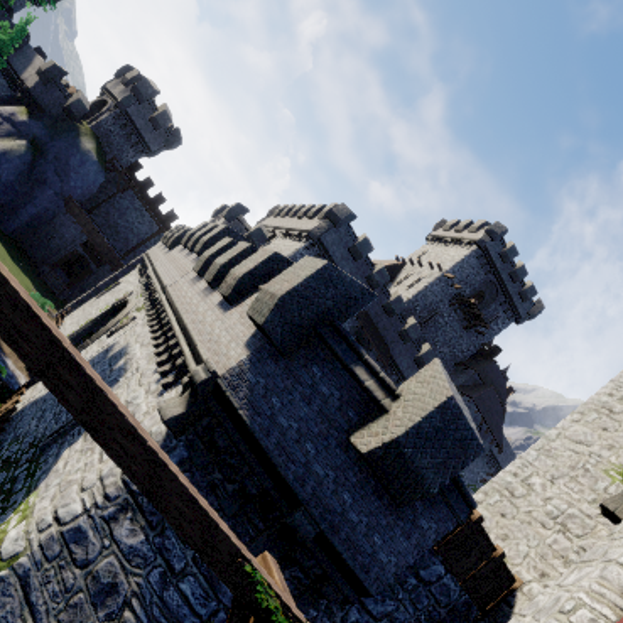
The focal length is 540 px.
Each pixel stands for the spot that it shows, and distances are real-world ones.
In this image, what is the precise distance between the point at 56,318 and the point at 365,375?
34911mm

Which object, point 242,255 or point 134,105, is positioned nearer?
point 242,255

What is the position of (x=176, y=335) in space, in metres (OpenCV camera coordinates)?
(-3.81, 0.68, 14.97)

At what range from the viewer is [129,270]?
40245mm

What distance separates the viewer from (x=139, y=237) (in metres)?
54.2

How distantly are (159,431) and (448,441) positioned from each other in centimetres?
571

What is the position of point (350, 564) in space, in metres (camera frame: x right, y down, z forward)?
(0.67, 4.50, 9.54)

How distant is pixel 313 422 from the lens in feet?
32.3

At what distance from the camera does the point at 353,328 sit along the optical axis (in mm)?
47277

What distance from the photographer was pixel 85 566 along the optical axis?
974 centimetres

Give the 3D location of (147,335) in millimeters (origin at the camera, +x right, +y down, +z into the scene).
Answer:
(-5854, 867, 18984)

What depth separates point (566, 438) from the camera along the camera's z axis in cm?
1516

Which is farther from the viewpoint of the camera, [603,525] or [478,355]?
[478,355]

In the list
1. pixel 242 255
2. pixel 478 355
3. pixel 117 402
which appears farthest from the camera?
pixel 478 355

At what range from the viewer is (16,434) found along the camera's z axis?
56.9 ft

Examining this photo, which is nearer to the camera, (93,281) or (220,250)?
(220,250)

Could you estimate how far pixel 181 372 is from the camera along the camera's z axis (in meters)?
12.9

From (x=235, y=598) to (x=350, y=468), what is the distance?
419cm

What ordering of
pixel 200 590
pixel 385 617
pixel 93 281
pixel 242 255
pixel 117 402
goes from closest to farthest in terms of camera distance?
pixel 117 402 < pixel 200 590 < pixel 385 617 < pixel 242 255 < pixel 93 281

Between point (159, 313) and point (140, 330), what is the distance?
5.15 ft

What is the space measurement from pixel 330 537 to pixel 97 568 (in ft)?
14.3

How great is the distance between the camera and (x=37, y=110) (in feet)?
149

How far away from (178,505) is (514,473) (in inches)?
489
